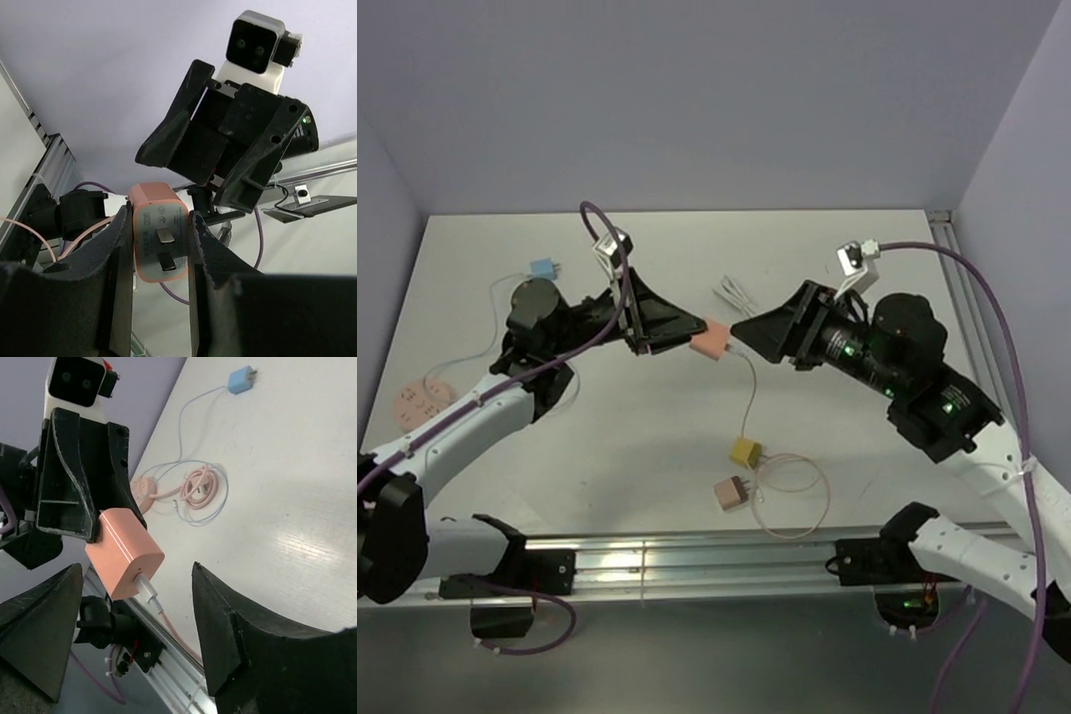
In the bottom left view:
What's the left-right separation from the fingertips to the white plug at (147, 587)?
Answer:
Right by 0.2 in.
